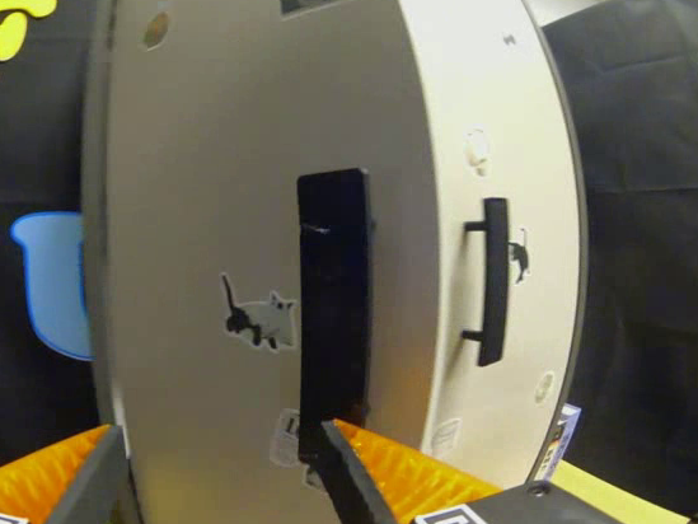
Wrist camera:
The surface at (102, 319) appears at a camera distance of 284 mm.
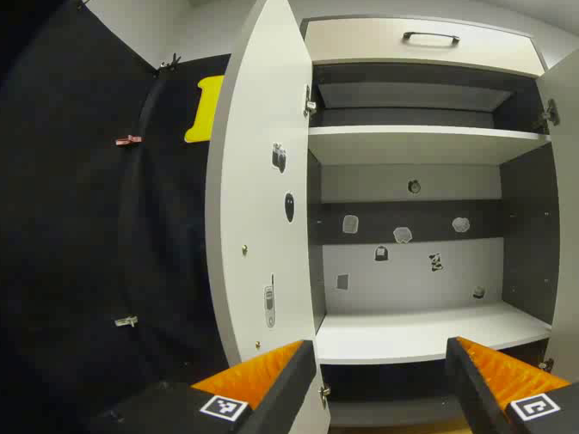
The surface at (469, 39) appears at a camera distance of 384 mm.
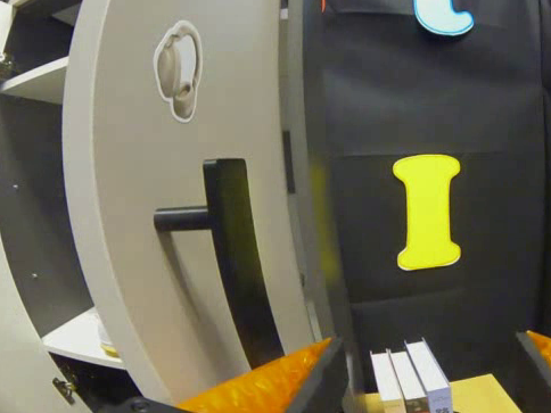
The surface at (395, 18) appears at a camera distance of 768 mm.
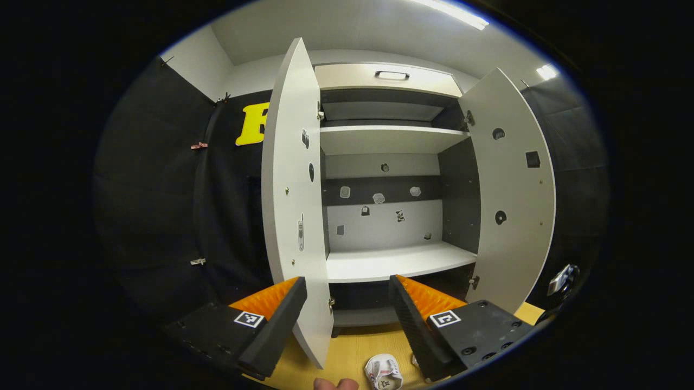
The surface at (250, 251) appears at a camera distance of 747 mm.
